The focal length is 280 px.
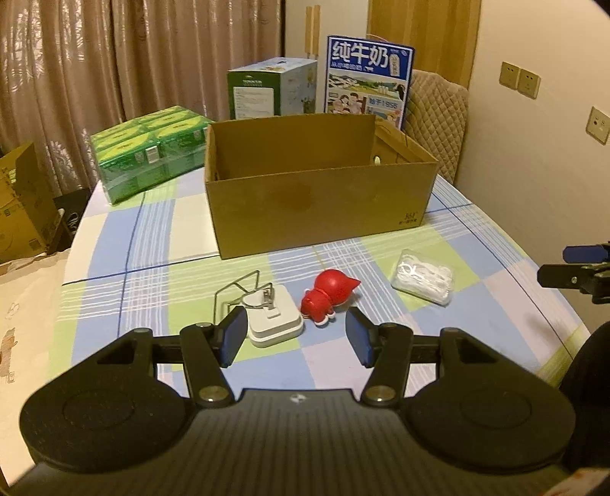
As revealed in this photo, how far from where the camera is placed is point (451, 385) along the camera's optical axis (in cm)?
5.7

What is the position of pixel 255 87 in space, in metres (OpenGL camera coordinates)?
(-0.087, 0.321, -0.520)

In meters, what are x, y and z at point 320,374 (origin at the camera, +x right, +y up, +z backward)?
(0.023, -0.139, -0.277)

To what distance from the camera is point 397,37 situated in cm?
66.1

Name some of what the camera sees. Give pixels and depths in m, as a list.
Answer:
- table (153,229): 0.442 m

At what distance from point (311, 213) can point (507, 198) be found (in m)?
0.893

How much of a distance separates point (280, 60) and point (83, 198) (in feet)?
4.413

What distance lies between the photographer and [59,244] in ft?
3.122

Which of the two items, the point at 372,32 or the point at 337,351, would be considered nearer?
the point at 337,351

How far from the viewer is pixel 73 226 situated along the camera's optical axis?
1125 millimetres

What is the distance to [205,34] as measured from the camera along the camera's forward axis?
3.583 ft

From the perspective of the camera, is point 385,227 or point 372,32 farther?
point 372,32

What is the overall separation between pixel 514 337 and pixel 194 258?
1.563 ft

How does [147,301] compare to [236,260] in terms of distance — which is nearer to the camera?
[147,301]

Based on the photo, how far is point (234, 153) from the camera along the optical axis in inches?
19.93

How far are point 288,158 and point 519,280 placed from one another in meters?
0.487

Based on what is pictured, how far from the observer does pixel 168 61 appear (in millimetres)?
1147

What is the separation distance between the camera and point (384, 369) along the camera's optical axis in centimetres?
7.1
